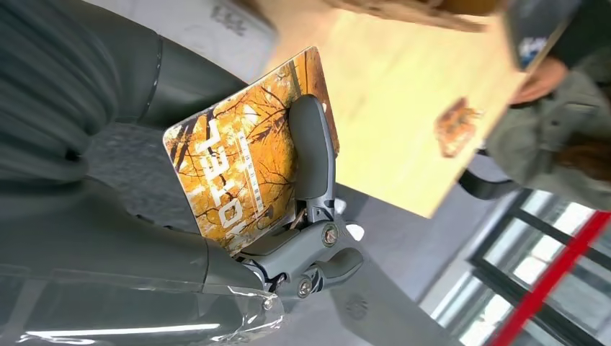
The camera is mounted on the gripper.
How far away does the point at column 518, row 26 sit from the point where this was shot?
38.3 cm
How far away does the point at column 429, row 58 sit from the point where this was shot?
34.7 cm
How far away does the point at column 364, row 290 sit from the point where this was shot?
109.6 cm
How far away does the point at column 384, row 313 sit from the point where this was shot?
102.6 cm
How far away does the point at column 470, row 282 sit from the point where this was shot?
283.1 cm
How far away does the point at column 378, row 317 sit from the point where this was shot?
102.9 cm
